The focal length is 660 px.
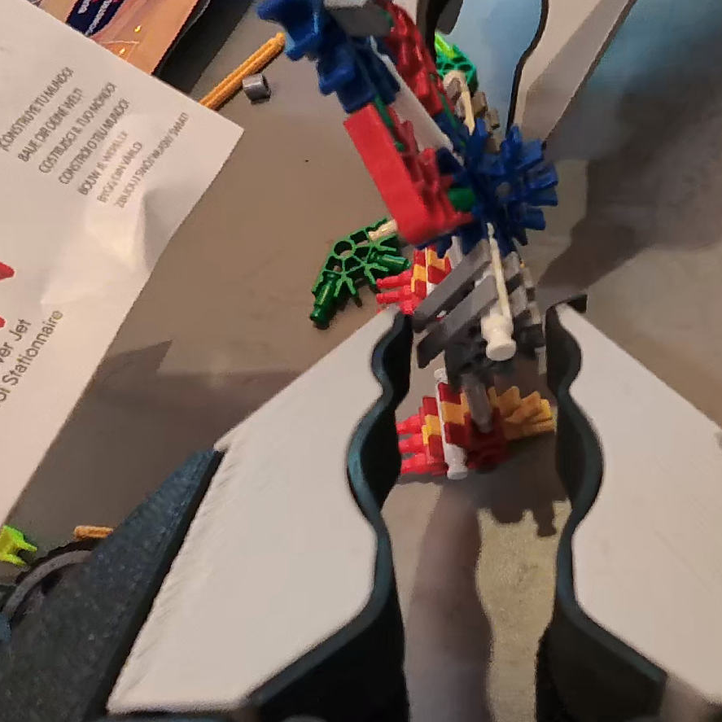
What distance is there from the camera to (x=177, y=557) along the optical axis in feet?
0.268

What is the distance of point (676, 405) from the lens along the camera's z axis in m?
0.094

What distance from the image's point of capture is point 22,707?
68 millimetres

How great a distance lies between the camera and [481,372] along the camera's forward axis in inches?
5.93

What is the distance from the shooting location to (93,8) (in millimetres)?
363

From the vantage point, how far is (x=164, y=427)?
9.17 inches

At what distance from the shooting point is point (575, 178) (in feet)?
0.769

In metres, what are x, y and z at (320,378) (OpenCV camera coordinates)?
(-0.005, 0.003, 0.112)

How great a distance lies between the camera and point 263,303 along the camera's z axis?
0.249 meters

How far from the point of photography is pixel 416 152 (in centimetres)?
11.4

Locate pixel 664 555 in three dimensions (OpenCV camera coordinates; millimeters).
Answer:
(36, 23, 71)
